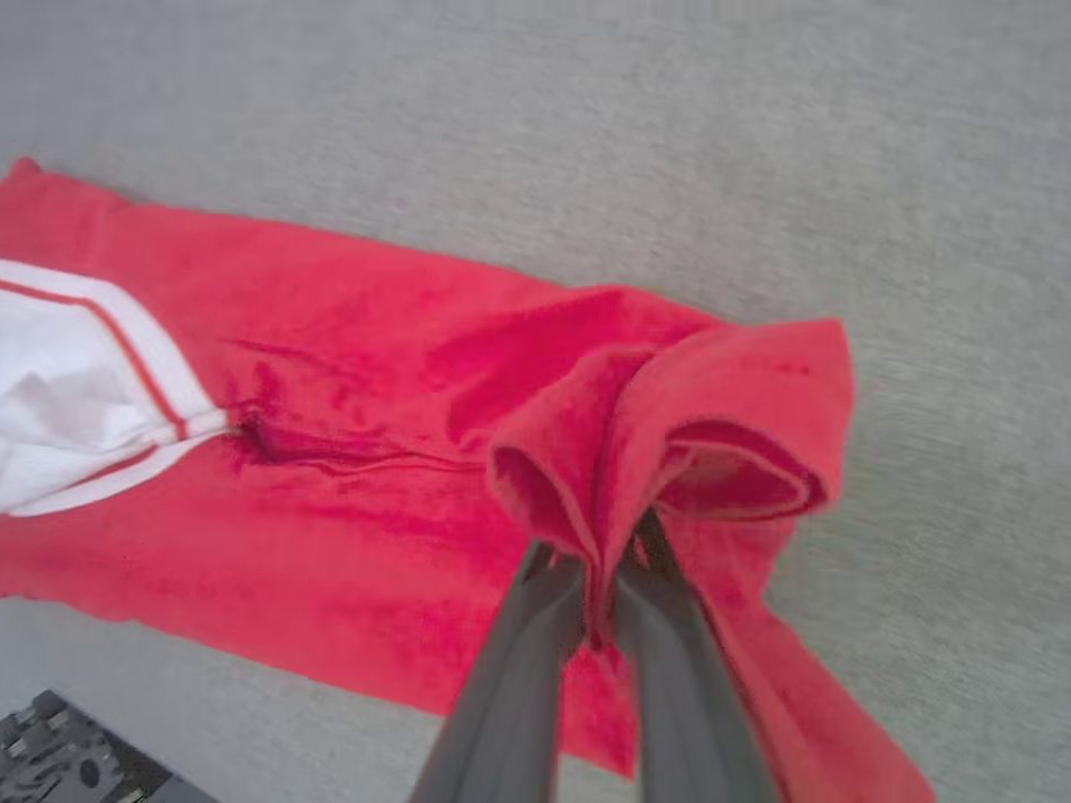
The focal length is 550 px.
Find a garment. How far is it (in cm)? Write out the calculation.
Position in the image: (273, 416)
Opposite edges: (397, 701), (485, 265)
Size in the image = √((485 − 397)² + (701 − 265)²) = 445 px
Physical size ≈ 14.0 cm
Distance = focal length × physical size ÷ size in the image = 550 × 14.0 ÷ 445 = 17.3 cm
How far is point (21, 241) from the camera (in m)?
0.20
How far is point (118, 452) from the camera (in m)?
0.17
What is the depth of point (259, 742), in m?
0.20
